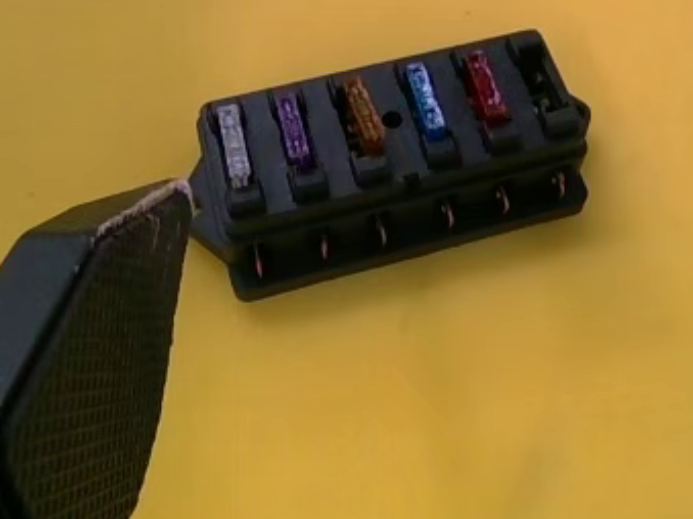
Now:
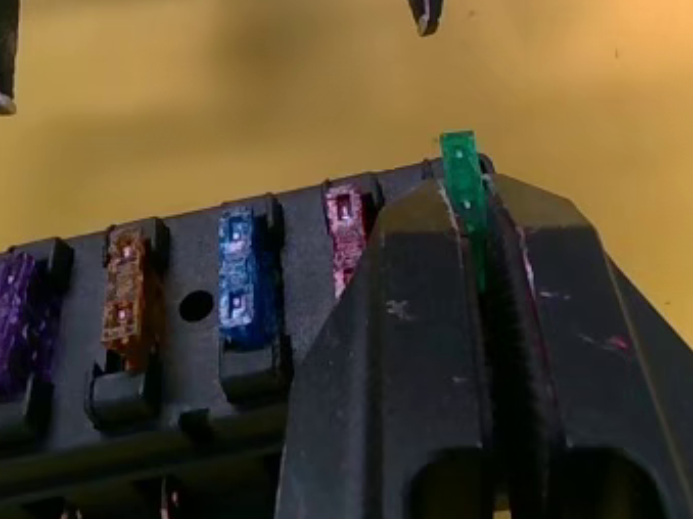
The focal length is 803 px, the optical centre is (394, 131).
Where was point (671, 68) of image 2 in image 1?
out of view
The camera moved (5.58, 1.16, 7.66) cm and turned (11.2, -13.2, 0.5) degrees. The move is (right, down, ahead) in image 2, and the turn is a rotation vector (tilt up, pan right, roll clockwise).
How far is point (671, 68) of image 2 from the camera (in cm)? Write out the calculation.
Match in image 1: out of view, so can't triangulate
Estimated depth ≈ 16.8 cm
